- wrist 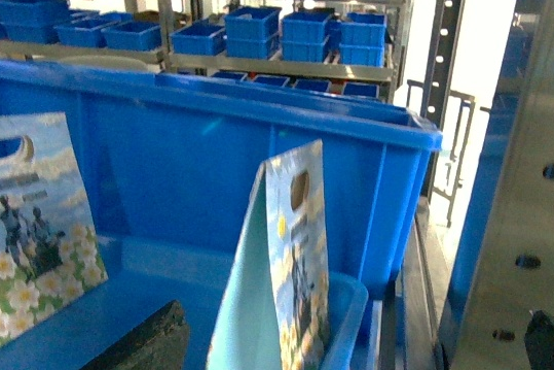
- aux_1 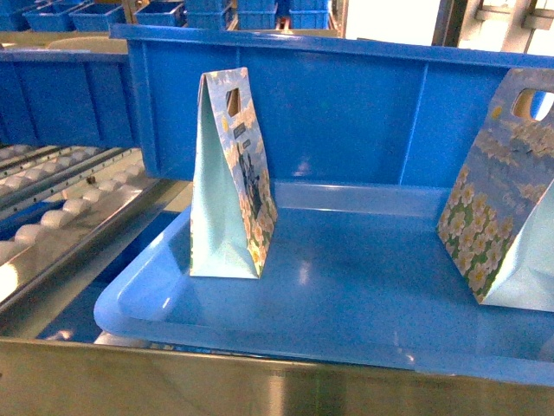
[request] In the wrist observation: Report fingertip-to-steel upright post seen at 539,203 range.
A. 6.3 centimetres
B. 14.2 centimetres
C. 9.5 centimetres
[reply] B
